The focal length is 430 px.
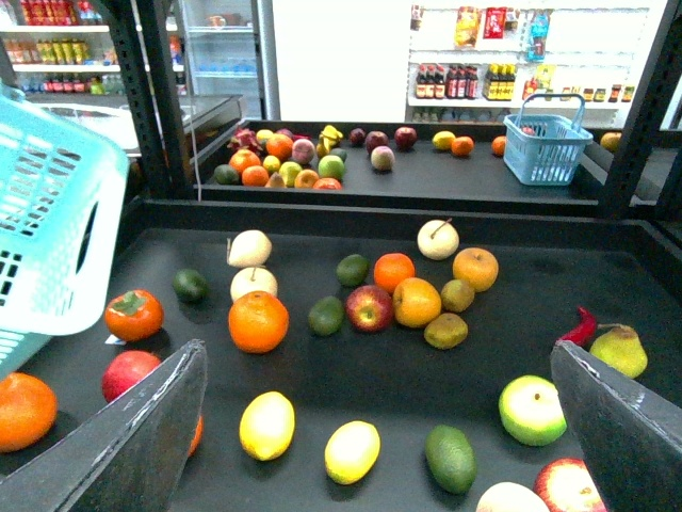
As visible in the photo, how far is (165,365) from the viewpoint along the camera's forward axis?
0.088 m

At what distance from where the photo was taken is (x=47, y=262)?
496 millimetres

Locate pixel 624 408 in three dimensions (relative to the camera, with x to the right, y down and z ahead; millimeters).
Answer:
(52, 27, 77)

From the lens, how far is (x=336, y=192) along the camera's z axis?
1113mm

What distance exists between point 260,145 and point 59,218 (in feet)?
3.451

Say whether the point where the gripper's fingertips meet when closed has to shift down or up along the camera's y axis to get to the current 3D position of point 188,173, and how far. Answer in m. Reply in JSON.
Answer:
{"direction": "up", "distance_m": 0.250}

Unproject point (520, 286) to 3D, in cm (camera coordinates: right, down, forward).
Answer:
(35.7, 5.0, 84.0)

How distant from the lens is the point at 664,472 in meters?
0.069

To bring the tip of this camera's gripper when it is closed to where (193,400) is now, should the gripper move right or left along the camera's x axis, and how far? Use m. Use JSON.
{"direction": "left", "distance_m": 0.040}

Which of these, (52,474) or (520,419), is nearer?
(52,474)

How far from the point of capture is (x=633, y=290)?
0.825 metres

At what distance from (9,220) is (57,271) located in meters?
0.083

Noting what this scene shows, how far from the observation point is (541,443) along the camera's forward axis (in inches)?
20.77

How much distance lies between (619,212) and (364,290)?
685mm

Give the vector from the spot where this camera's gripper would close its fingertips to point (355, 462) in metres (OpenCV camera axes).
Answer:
(0.009, 0.211, 0.390)

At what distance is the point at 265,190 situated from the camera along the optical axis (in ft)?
3.731

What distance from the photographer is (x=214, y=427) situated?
0.573 meters

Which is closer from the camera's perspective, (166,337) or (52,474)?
(52,474)

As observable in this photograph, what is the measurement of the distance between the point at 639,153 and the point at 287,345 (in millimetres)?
845

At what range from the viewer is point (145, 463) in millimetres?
75

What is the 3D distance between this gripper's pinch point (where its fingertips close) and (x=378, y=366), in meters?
0.582

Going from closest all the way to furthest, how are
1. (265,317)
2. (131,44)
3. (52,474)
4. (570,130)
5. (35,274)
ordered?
(52,474)
(35,274)
(265,317)
(131,44)
(570,130)

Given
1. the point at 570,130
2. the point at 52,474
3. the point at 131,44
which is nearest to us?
the point at 52,474

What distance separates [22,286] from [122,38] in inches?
26.83

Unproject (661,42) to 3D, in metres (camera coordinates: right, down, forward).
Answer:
(0.596, -0.408, 0.785)

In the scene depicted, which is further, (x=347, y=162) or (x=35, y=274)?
(x=347, y=162)

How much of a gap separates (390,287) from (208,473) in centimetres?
43.2
